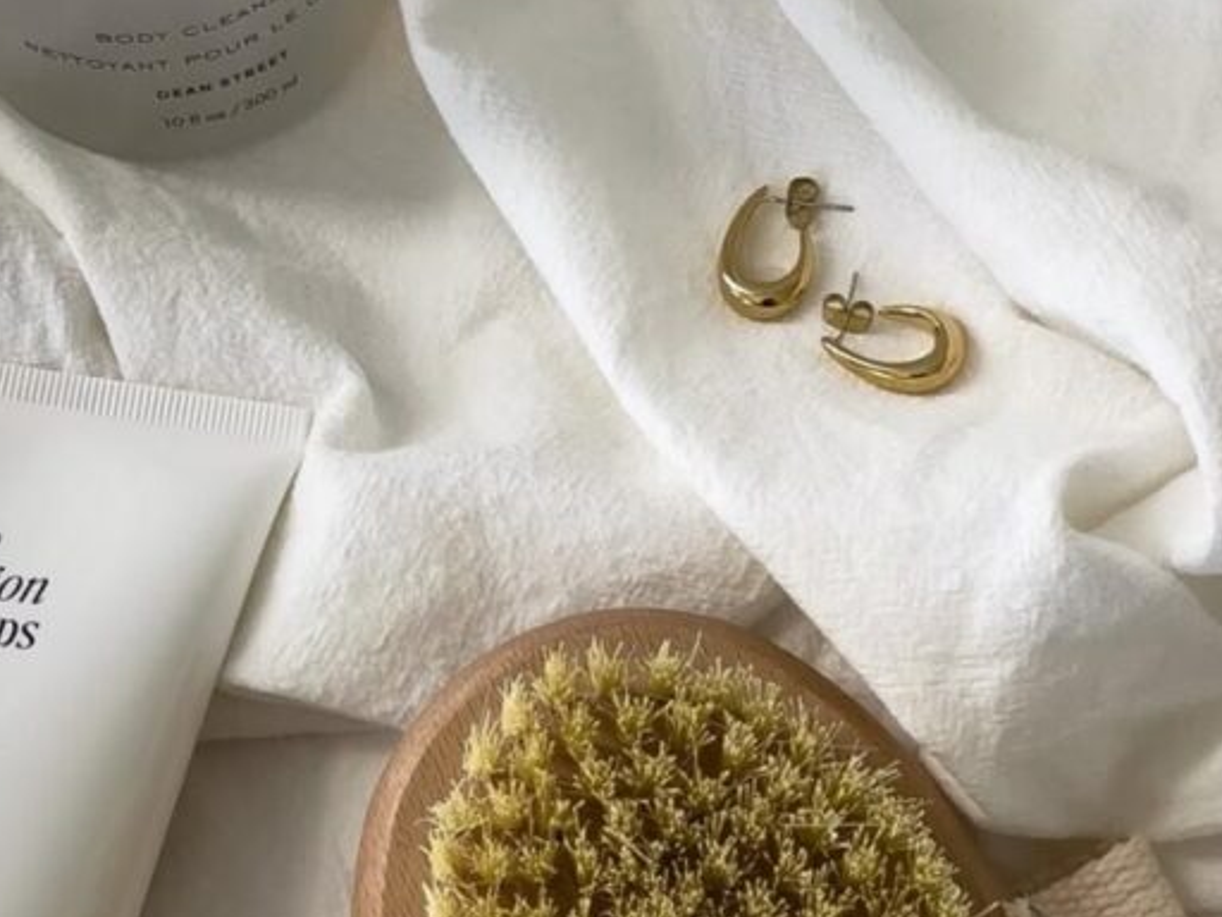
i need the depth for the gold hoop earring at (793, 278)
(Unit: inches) Its depth is about 18.3 inches.
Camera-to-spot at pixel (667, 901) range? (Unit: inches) The camera is 16.3 inches from the spot at pixel (667, 901).
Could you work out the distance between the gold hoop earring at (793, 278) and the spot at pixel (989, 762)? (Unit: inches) Around 2.6 inches, point to point.
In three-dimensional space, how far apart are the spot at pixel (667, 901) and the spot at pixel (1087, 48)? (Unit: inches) I get 5.0 inches.
